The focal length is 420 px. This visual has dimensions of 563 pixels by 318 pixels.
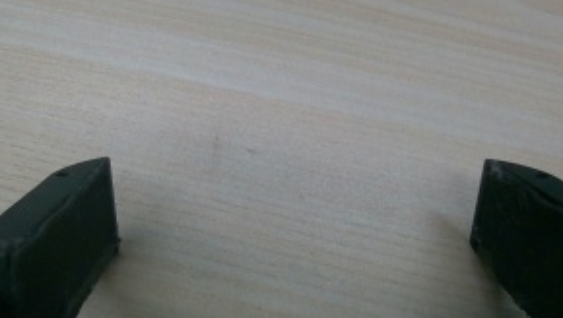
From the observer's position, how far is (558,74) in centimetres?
13.2

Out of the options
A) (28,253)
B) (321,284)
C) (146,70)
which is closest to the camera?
(28,253)

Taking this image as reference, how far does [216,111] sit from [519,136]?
85mm

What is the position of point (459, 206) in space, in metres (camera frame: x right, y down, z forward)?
(0.045, 0.012, 0.111)

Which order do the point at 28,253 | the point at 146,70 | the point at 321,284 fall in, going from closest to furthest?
the point at 28,253
the point at 321,284
the point at 146,70

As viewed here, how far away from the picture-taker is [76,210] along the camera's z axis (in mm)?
70

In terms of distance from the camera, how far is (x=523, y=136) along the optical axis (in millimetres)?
121

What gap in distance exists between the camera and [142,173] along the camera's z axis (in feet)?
0.358

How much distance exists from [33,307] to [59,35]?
99 millimetres

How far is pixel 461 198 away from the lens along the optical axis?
0.366ft

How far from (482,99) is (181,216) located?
3.62 inches

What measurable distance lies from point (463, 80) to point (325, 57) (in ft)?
0.137

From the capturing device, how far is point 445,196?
111 mm

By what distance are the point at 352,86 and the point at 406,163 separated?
28mm

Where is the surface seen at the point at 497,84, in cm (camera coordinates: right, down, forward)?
(6.4, -2.2, 12.9)

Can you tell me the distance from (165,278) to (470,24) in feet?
0.399

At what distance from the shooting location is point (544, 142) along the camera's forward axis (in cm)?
12.1

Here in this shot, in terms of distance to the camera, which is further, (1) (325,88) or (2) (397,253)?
(1) (325,88)

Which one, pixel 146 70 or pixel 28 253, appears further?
pixel 146 70

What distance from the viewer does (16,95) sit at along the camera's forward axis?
0.118 m

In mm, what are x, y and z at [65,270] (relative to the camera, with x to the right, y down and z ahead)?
(-35, 18, 66)

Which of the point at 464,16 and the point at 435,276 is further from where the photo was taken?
the point at 464,16

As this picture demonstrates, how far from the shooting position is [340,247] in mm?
104
